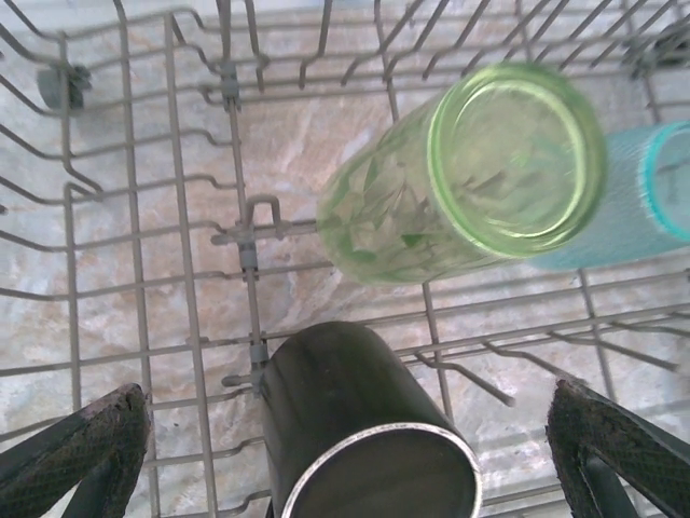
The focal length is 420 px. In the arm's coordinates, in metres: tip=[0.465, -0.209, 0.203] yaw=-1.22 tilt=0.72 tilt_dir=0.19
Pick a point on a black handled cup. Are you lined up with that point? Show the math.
Black handled cup: pixel (362, 447)
Going straight down, the gripper lands at: (321, 384)
Error right in the picture ≈ 0.013 m
Error up in the picture ≈ -0.020 m
Picture right, in the arm's axes = (cos(yaw), sin(yaw)) = (cos(-1.22), sin(-1.22)) = (0.344, -0.939)
Picture up, in the arm's axes = (-sin(yaw), cos(yaw)) = (0.939, 0.344)
Move = error right × picture right + error up × picture up = 0.013 × (0.344, -0.939) + (-0.020) × (0.939, 0.344) = (-0.014, -0.019) m
Target = tip + move = (0.465, -0.209) + (-0.014, -0.019) = (0.451, -0.228) m
Length of the move = √((-0.014)² + (-0.019)²) = 0.024 m
Lined up (within 0.02 m)? 0.024 ≥ 0.02, so no
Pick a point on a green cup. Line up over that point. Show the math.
Green cup: pixel (482, 180)
Going straight down, the gripper lands at: (321, 384)
Error right in the picture ≈ 0.045 m
Error up in the picture ≈ 0.064 m
Picture right, in the arm's axes = (cos(yaw), sin(yaw)) = (cos(-1.22), sin(-1.22)) = (0.344, -0.939)
Picture up, in the arm's axes = (-sin(yaw), cos(yaw)) = (0.939, 0.344)
Move = error right × picture right + error up × picture up = 0.045 × (0.344, -0.939) + 0.064 × (0.939, 0.344) = (0.076, -0.020) m
Target = tip + move = (0.465, -0.209) + (0.076, -0.020) = (0.541, -0.229) m
Length of the move = √(0.076² + (-0.020)²) = 0.079 m
Already lined up (within 0.02 m)? 0.079 ≥ 0.02, so no
